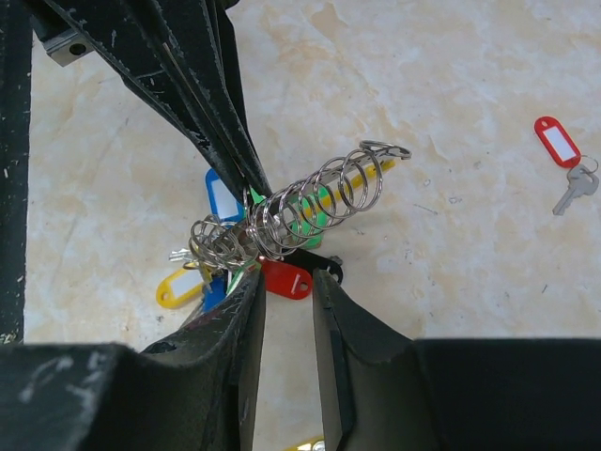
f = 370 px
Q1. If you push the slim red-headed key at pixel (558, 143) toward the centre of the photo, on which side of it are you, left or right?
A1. right

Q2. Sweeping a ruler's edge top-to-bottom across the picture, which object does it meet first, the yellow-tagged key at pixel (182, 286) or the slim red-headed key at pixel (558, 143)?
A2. the slim red-headed key

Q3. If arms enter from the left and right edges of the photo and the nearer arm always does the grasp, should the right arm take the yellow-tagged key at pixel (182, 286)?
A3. no

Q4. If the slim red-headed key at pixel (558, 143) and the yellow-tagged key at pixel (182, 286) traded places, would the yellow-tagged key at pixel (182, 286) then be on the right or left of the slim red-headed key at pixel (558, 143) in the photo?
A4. right

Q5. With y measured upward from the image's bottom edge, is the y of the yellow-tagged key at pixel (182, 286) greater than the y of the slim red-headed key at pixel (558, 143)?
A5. no

